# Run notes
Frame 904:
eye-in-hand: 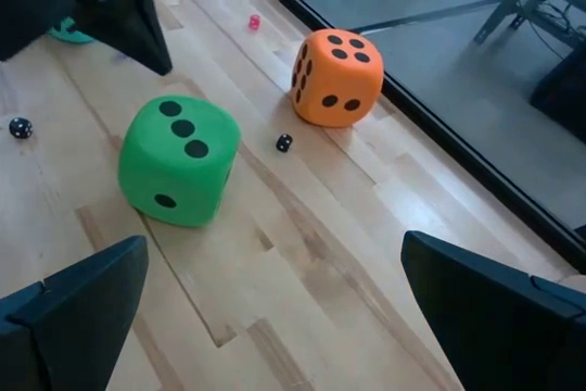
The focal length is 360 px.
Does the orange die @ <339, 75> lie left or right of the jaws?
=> Right.
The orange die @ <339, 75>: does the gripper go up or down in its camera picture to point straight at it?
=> Up.
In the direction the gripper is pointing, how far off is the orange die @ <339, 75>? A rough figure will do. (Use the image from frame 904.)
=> About 0.28 m.
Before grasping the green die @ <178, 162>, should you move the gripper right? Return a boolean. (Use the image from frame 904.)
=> False
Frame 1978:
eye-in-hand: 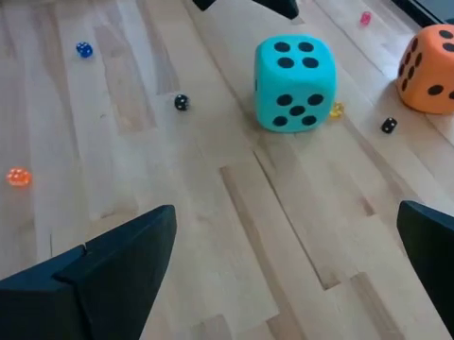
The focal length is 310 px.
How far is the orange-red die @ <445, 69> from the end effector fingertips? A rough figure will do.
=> About 0.33 m.
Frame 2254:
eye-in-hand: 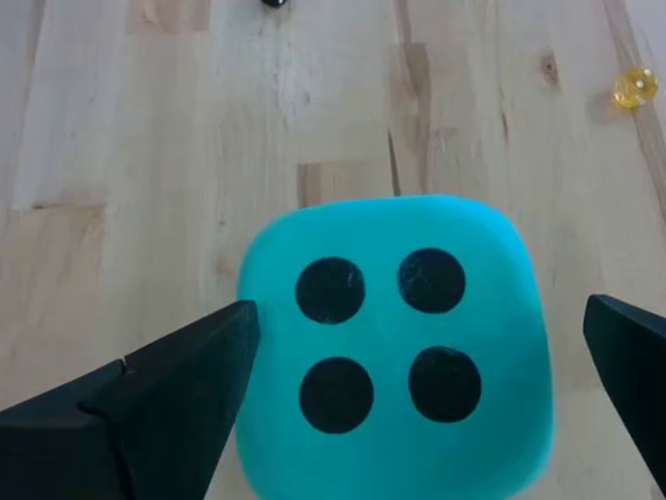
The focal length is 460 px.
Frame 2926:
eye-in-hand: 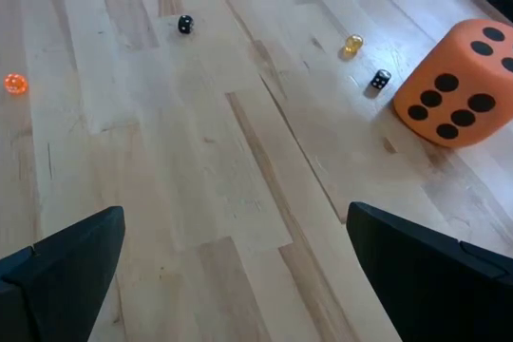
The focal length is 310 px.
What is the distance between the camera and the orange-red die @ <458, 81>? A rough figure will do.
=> About 0.25 m.
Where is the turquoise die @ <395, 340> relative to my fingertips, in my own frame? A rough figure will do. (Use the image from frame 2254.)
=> 0.01 m left / 0.00 m down / 0.00 m back.
